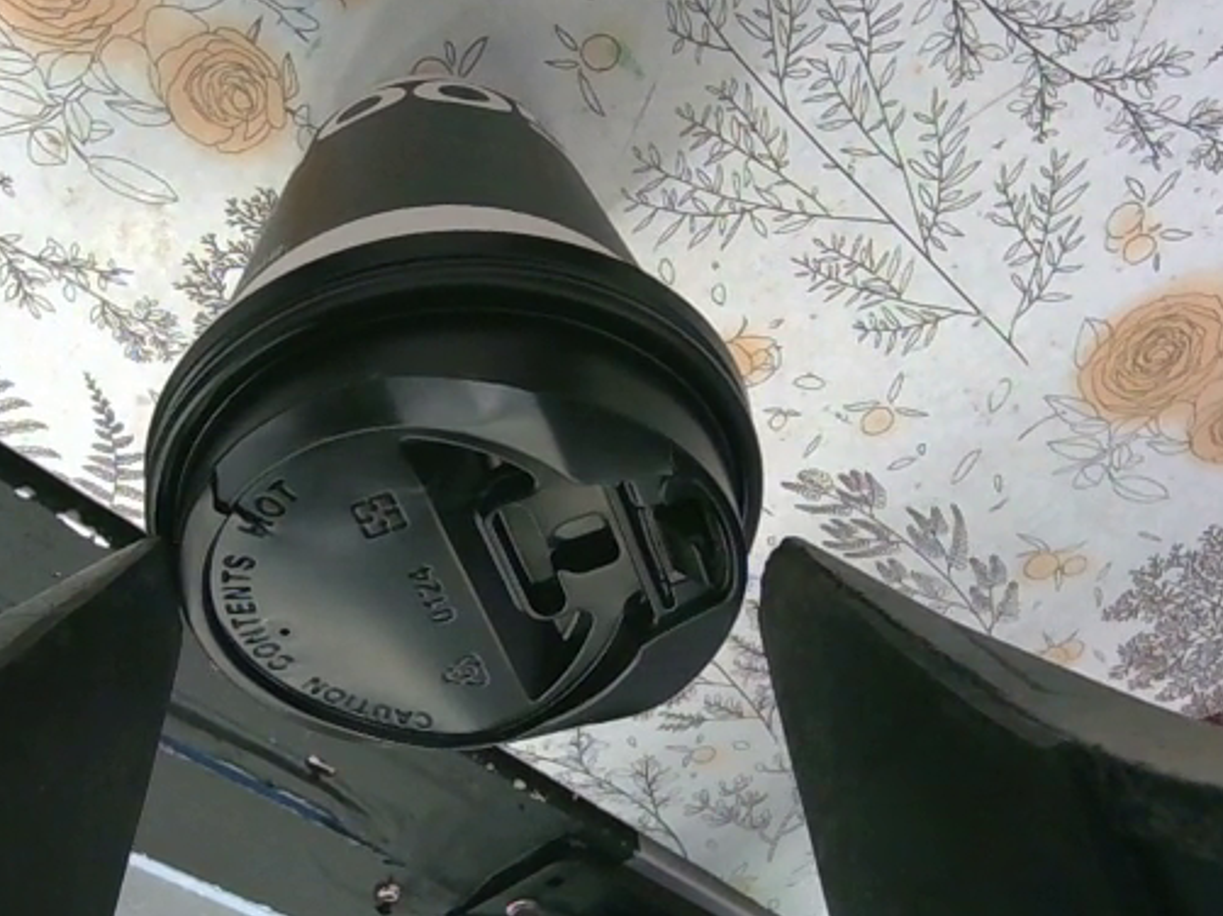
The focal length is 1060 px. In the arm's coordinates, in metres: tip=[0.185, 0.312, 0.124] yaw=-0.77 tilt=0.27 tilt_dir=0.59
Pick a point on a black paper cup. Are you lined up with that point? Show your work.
Black paper cup: at (451, 439)
Where the gripper would land: (467, 555)
Offset right in the picture ≈ -0.002 m
Offset up in the picture ≈ 0.026 m
Picture right, in the arm's axes = (cos(yaw), sin(yaw)) = (cos(-0.77), sin(-0.77)) = (0.718, -0.696)
Picture up, in the arm's axes = (-sin(yaw), cos(yaw)) = (0.696, 0.718)
Move = offset right × picture right + offset up × picture up = -0.002 × (0.718, -0.696) + 0.026 × (0.696, 0.718) = (0.017, 0.020) m
Target = tip + move = (0.185, 0.312) + (0.017, 0.020) = (0.202, 0.332) m
Length of the move = √(0.017² + 0.020²) = 0.026 m
Lined up (within 0.02 m)? 0.026 ≥ 0.02, so no
